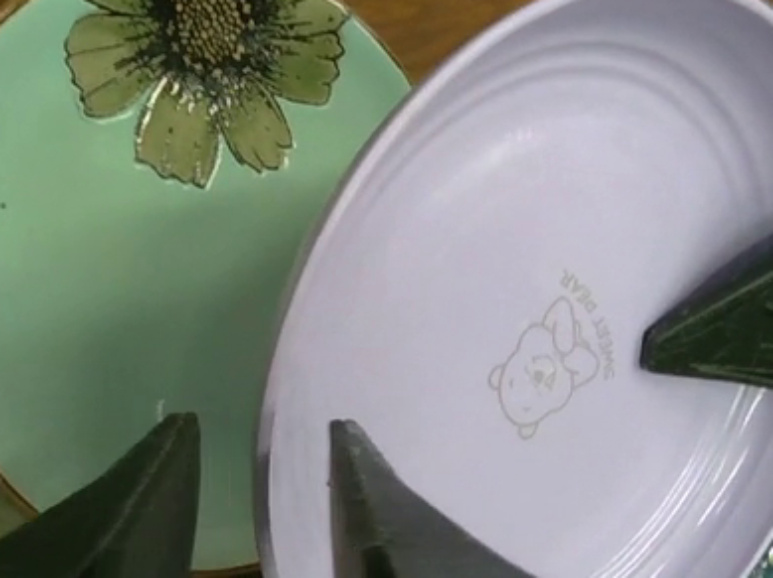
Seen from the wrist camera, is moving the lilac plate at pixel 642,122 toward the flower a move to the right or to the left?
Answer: Left.
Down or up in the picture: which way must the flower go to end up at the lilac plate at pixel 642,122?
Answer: Down.
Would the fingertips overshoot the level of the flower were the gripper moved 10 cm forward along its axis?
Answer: No.
